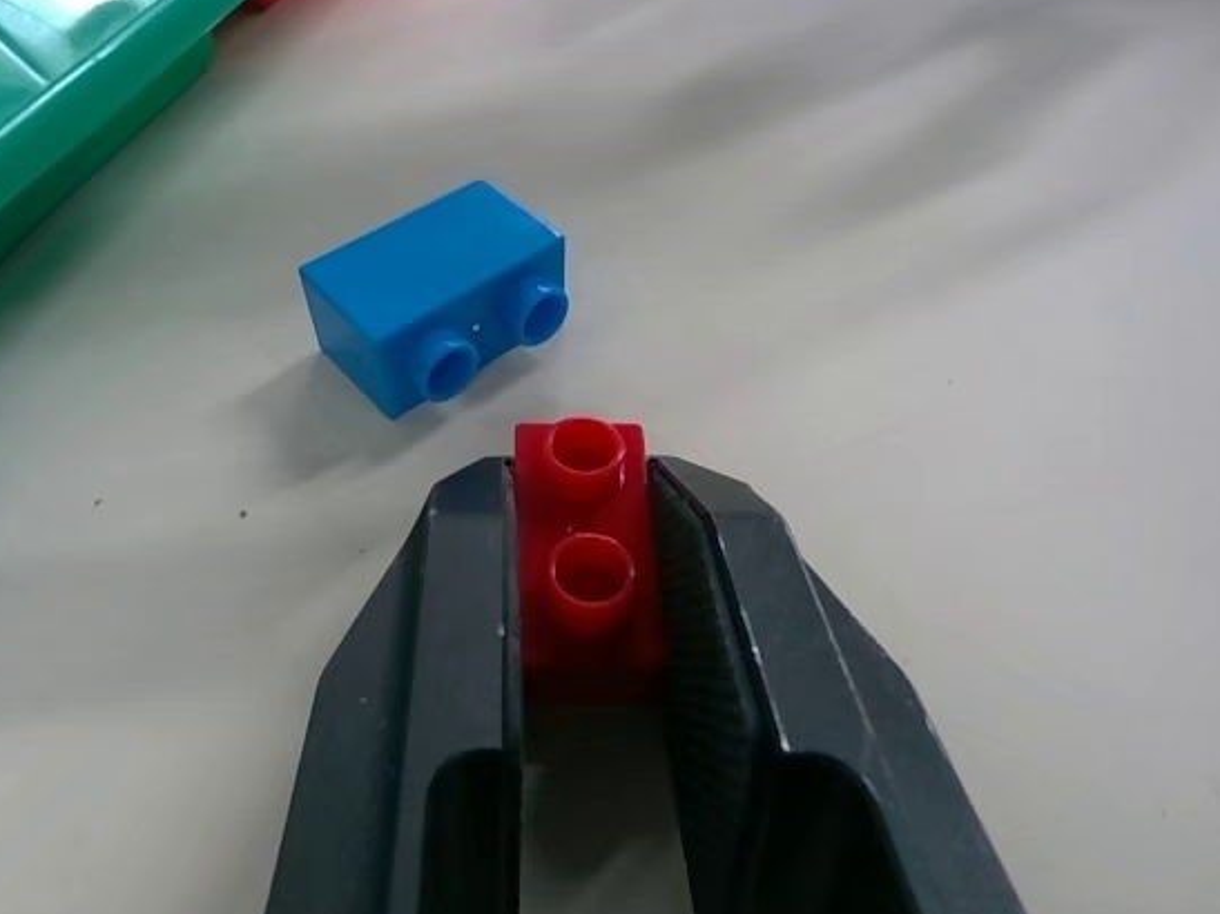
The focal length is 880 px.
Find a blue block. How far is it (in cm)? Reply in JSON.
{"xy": [427, 297], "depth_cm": 11.3}
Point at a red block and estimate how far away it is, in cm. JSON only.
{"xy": [592, 607], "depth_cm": 7.9}
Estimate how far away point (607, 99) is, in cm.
17.5
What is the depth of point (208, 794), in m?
0.091
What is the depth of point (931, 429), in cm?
11.4
